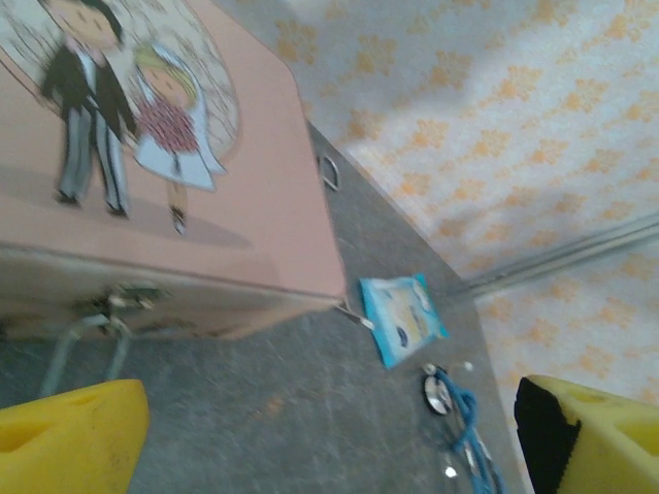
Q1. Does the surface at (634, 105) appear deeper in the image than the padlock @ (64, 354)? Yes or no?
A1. Yes.

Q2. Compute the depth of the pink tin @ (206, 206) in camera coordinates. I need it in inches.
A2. 6.4 inches.

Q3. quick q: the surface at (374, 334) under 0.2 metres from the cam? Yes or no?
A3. No.

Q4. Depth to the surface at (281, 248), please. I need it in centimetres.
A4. 19.3 centimetres.

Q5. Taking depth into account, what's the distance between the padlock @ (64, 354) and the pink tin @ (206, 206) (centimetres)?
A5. 9.0 centimetres.

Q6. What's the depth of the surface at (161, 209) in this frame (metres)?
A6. 0.142 metres.

